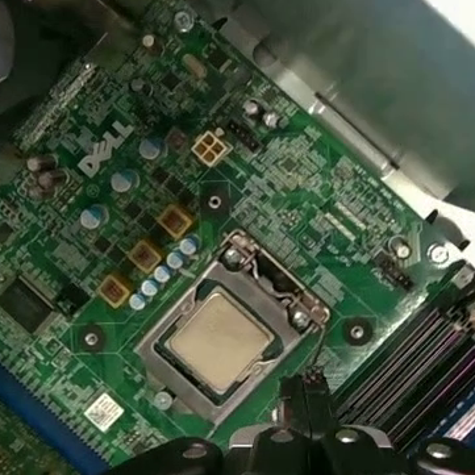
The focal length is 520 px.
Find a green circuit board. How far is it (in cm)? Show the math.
Pixel: (128, 112)
Opposite edges: (52, 409), (310, 115)
Size in the image = √((310 - 52)² + (409 - 115)²) = 391 px
Physical size ≈ 15.9 cm
Depth = focal length × physical size / size in the image = 520 × 15.9 / 391 = 21.1 cm
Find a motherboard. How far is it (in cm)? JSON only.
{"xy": [186, 246], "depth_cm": 19.8}
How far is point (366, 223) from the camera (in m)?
0.202
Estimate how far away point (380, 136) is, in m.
0.178
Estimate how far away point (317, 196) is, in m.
0.202
